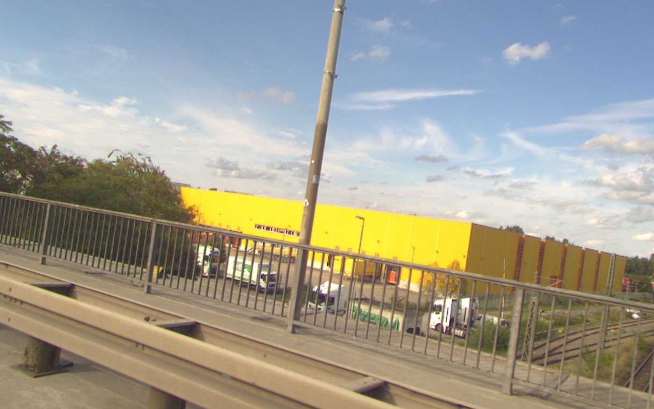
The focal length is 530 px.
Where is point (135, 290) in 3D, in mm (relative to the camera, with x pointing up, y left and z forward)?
(-1158, 2660, 7577)

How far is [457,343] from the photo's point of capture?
5283cm

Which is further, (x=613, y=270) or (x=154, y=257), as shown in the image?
(x=613, y=270)

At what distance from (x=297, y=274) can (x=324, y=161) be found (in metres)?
1.39

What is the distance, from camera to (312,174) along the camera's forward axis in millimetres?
6419

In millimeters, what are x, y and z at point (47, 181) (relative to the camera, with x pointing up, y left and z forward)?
(1559, 19713, 39051)

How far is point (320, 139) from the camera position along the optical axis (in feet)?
21.1

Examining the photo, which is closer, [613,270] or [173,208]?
[173,208]

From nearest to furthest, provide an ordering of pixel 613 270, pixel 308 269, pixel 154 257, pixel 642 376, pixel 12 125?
pixel 308 269 < pixel 154 257 < pixel 12 125 < pixel 642 376 < pixel 613 270

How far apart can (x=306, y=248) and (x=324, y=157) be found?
1.15 m

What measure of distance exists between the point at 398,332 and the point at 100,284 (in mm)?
40294

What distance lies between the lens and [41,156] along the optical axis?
40.3 meters

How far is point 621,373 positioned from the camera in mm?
48450

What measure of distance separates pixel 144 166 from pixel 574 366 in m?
42.5

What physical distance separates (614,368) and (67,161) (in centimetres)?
4898

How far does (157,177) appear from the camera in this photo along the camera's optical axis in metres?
42.4

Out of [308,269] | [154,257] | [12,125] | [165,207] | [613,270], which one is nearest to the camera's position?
[308,269]

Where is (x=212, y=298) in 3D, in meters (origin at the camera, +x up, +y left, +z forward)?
(-1.31, 1.66, 7.83)

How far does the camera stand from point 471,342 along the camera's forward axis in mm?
52466

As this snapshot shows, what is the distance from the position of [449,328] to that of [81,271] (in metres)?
52.9

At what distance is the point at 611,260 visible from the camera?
5362 cm

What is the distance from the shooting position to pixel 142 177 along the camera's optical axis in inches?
1706

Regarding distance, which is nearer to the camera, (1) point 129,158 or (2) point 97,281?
(2) point 97,281
